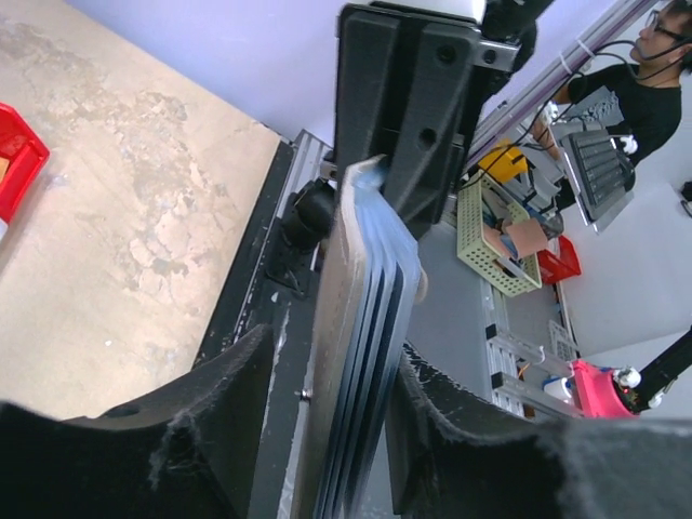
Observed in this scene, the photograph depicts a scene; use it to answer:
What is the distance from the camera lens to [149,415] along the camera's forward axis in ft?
0.225

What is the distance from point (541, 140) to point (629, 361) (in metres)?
2.297

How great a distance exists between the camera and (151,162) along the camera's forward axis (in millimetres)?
639

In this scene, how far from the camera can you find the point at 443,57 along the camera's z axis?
0.551 ft

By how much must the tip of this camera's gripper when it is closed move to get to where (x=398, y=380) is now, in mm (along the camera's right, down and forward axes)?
(19, 3, -48)

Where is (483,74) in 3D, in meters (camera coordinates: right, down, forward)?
(0.059, -0.085, 0.188)

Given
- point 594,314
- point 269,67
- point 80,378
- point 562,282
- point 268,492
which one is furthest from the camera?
point 562,282

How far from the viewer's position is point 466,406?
78mm

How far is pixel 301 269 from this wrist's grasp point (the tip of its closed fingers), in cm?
54.7

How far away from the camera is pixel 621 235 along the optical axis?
9.673 feet

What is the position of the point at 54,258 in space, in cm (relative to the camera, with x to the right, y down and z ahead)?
(-34.8, -0.5, 48.8)

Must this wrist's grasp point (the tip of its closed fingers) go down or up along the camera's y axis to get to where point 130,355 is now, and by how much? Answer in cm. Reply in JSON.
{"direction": "down", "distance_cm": 8.2}

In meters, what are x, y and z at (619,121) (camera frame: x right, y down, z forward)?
(0.938, -0.496, 1.458)

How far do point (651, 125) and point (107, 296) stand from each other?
1.674 m

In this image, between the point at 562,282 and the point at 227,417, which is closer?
the point at 227,417

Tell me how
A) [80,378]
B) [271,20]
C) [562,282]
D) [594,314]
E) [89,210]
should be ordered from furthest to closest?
1. [562,282]
2. [594,314]
3. [271,20]
4. [89,210]
5. [80,378]

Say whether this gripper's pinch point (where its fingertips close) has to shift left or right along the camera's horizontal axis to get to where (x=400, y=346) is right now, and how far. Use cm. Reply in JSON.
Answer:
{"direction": "right", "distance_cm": 2.0}

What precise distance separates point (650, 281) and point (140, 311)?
9.885 feet

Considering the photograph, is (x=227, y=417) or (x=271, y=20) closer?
(x=227, y=417)

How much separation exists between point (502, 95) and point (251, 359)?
83.0 cm

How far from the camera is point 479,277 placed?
100.6 centimetres

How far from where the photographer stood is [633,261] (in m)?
2.786

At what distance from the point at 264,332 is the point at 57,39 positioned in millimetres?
776

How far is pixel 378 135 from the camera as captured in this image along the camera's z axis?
0.184m

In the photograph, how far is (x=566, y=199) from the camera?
158.7 centimetres

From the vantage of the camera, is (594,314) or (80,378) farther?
(594,314)

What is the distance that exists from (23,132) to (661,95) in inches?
67.88
